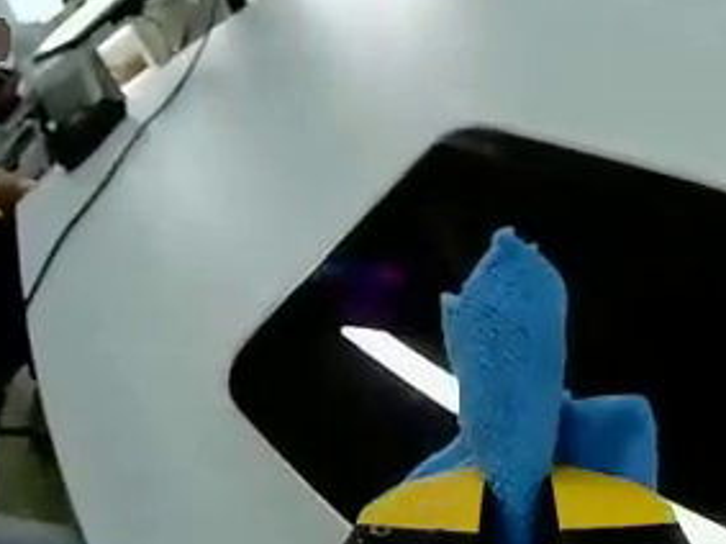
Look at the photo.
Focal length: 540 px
Find the distance between the cleaning cloth and the camera. No need to be exact. Don't guess: give "can't see it" if it isn't shown. roughly 10 cm
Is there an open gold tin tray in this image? no
